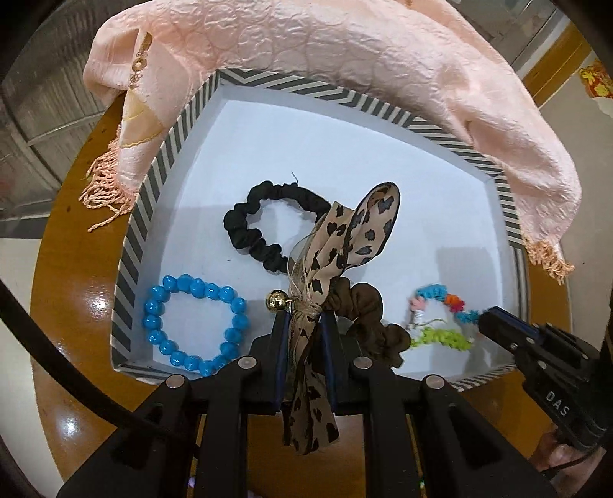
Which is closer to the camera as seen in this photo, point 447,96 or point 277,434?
point 277,434

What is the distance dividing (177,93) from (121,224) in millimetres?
105

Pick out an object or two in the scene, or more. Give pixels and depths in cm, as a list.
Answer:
- leopard-print scrunchie (345, 238): 11.1 cm
- striped tray (130, 264): 10.0 cm

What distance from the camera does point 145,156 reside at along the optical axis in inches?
4.92

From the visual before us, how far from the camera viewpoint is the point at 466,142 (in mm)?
207

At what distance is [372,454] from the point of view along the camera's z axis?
4.1 centimetres

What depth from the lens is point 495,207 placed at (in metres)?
0.213

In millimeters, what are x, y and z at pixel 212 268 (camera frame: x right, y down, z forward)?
(-58, 7, 137)

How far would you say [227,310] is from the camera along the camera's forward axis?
0.132 metres

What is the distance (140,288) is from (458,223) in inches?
10.45

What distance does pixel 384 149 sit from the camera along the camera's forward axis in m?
0.196

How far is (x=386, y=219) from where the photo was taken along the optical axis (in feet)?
0.359

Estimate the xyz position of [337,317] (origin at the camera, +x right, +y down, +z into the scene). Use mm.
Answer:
(17, 33, 127)

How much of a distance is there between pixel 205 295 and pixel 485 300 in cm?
24.5

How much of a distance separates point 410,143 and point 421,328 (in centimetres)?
17.8

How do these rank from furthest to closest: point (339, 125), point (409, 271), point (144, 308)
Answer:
point (339, 125) > point (409, 271) > point (144, 308)

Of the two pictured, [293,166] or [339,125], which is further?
[339,125]

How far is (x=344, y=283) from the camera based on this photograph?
12.5 centimetres
